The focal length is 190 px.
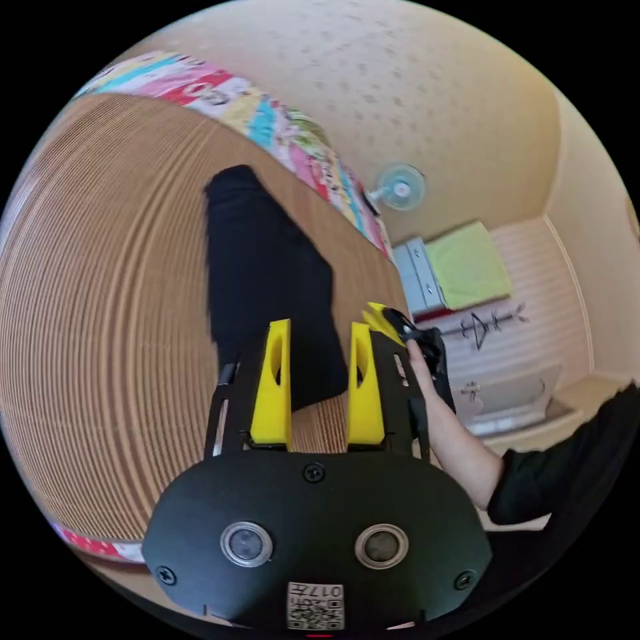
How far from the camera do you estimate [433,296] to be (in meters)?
2.03

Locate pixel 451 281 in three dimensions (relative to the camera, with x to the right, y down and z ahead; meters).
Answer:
(1.656, -0.583, 2.065)

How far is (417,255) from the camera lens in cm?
217.4

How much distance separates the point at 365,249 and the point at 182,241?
0.83 metres

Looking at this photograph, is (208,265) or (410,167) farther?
(410,167)

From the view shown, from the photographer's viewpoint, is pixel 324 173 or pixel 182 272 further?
pixel 324 173

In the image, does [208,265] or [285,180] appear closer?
[208,265]

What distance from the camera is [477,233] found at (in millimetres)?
1819

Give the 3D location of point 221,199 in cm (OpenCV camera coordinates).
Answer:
(-18.5, -23.0, 26.4)

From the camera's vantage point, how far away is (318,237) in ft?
1.77

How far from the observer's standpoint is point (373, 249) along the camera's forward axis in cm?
100.1

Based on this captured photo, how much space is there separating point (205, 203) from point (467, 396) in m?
2.63

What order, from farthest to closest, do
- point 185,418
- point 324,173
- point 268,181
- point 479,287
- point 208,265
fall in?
point 479,287
point 324,173
point 268,181
point 208,265
point 185,418

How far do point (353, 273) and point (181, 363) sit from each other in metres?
0.61

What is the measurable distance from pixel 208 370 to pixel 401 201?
5.316 feet

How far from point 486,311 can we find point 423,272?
103.3cm

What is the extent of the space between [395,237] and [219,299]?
8.285ft

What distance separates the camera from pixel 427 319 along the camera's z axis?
234.4cm

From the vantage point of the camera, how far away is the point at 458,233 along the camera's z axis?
1.98 metres

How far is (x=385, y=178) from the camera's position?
1.11m

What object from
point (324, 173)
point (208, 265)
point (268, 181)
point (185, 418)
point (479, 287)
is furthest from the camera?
point (479, 287)

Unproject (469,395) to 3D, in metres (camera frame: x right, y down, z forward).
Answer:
(1.701, 0.795, 1.715)

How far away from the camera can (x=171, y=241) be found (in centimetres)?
20.0
